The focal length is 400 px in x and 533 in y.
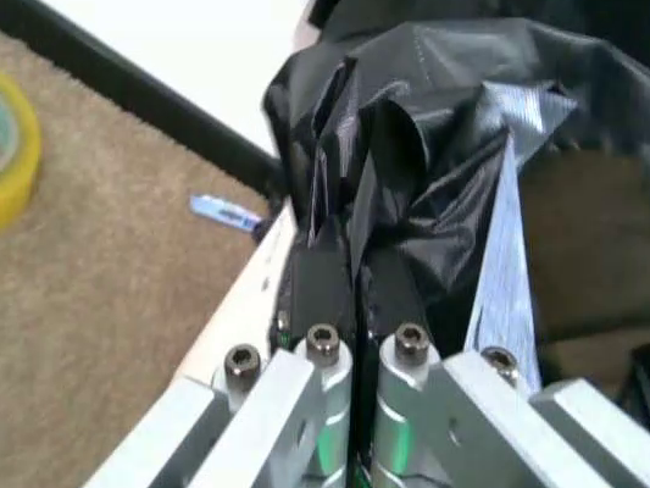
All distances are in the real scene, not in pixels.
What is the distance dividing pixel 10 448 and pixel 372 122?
34.1 centimetres

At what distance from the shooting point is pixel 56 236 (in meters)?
0.37

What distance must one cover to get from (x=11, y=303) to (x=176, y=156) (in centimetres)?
21.8

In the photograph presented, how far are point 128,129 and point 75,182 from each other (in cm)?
8.5

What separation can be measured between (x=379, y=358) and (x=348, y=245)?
37mm

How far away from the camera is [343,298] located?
4.22 inches

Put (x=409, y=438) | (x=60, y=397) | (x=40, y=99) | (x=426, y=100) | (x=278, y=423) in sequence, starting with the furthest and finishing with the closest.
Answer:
(x=40, y=99) > (x=60, y=397) > (x=426, y=100) > (x=409, y=438) > (x=278, y=423)

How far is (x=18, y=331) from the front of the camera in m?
0.32

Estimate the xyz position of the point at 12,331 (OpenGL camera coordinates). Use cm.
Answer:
(-26.3, -5.5, -31.9)

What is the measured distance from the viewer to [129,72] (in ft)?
1.43

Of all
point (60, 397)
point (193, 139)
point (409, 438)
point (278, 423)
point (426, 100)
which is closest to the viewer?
point (278, 423)

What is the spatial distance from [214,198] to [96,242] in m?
0.15

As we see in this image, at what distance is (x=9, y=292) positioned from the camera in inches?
12.82

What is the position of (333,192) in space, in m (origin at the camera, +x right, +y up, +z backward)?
(0.003, 0.013, -0.133)

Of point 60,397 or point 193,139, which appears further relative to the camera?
point 193,139

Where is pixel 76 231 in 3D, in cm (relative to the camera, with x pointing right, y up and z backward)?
(-24.7, 0.9, -38.0)

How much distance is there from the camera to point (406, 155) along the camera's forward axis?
13.3 centimetres

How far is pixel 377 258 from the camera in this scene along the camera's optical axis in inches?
4.72

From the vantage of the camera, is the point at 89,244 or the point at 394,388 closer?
the point at 394,388

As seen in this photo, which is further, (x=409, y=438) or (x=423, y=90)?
(x=423, y=90)

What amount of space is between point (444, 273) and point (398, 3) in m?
0.30

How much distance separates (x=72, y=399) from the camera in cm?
33.1

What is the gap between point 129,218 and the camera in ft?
1.38
